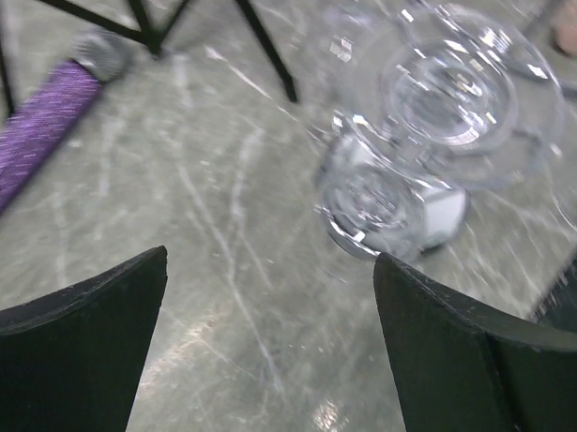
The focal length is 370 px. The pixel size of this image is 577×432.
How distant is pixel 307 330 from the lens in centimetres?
32.3

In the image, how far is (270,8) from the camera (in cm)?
43.6

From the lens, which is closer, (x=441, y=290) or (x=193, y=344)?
(x=441, y=290)

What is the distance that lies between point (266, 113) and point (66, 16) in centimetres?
27.0

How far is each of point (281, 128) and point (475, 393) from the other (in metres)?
0.34

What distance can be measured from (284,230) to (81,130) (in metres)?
0.24

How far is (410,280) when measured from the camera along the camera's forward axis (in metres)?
0.11

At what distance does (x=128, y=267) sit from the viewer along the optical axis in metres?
0.12

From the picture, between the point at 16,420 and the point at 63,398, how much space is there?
11mm

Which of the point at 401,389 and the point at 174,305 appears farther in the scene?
the point at 174,305

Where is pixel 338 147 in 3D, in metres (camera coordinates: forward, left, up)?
(0.370, -0.050, 0.069)

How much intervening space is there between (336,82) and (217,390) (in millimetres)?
330

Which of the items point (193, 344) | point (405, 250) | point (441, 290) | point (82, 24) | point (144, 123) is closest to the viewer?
point (441, 290)

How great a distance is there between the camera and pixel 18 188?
344 millimetres

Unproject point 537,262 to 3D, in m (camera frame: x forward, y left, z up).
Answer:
(0.351, -0.238, -0.045)

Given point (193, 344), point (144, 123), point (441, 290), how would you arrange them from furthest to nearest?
1. point (144, 123)
2. point (193, 344)
3. point (441, 290)

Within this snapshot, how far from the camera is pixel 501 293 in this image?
1.116ft

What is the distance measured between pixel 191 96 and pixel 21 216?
206mm

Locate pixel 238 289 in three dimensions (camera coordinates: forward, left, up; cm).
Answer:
(33.2, 4.5, -6.6)

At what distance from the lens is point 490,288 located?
34.2 centimetres

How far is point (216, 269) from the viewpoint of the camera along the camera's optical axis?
0.34 meters

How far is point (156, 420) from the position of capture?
0.30 meters
